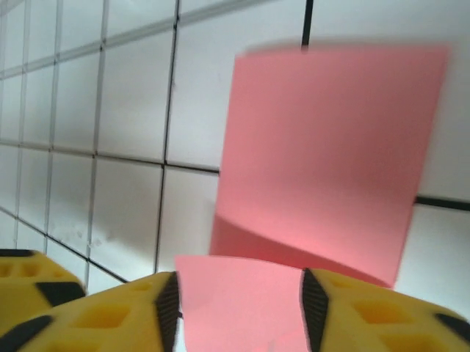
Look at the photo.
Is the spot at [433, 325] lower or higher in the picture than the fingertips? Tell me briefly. The spot at [433, 325] is lower in the picture.
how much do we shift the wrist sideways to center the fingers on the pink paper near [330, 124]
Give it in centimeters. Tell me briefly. 4.3 centimetres to the right, approximately.
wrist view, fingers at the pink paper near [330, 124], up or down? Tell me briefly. Up, in its own frame.
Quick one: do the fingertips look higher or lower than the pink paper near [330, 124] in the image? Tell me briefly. The fingertips are lower in the image.
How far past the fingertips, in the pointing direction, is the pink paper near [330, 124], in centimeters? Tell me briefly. 6.7 centimetres.
